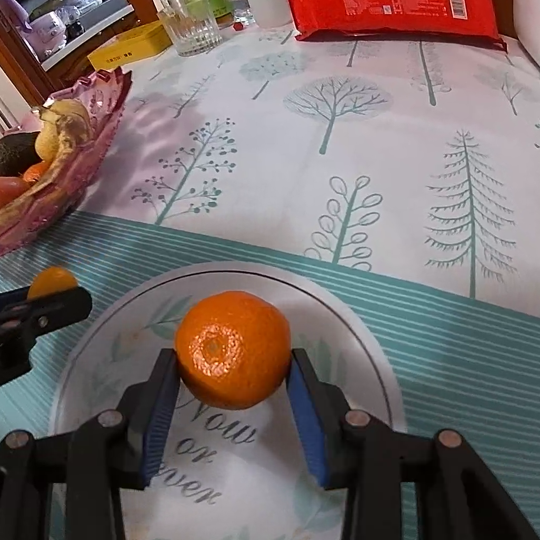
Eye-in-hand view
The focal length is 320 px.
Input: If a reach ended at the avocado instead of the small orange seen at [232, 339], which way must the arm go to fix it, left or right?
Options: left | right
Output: right
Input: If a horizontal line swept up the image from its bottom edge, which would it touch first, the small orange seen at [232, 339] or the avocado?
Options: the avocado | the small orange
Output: the small orange
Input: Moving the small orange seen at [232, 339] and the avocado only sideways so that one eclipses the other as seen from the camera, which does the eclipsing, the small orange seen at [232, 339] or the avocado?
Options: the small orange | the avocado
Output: the small orange
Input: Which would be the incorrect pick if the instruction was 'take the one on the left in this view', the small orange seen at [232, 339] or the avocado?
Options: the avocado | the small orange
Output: the small orange
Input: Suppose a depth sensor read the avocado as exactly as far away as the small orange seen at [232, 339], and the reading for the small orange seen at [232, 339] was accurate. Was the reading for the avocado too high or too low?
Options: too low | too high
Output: too low
